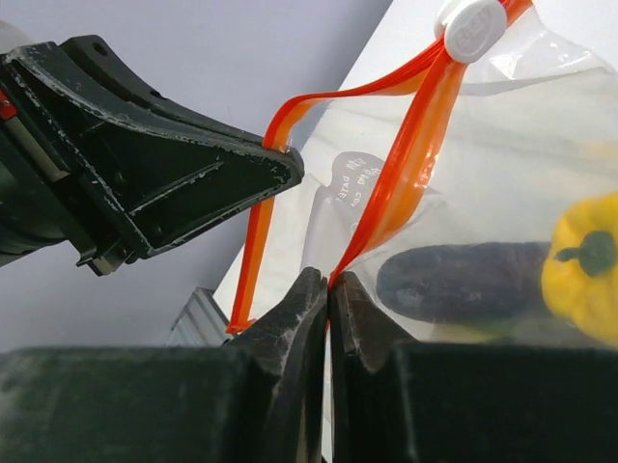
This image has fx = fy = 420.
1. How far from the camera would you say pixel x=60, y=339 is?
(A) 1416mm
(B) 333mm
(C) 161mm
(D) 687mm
(D)
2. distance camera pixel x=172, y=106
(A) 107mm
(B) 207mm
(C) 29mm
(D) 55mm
(B)
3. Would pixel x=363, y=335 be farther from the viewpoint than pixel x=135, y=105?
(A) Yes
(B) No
(B)
